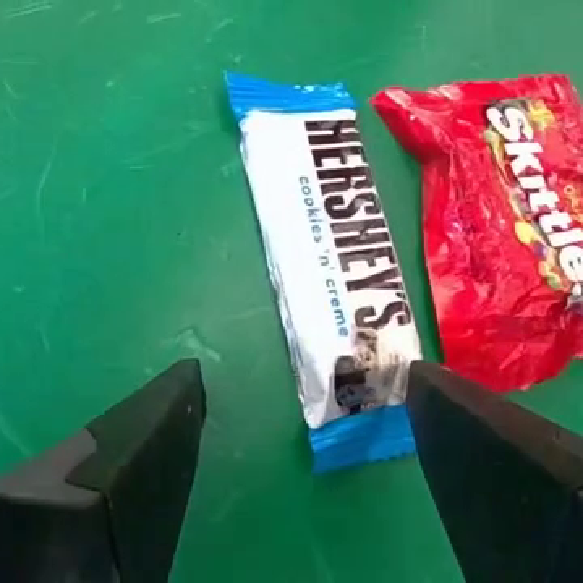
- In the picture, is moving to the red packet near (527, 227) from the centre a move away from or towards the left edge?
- away from
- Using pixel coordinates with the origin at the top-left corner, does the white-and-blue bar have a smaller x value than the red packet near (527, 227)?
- yes
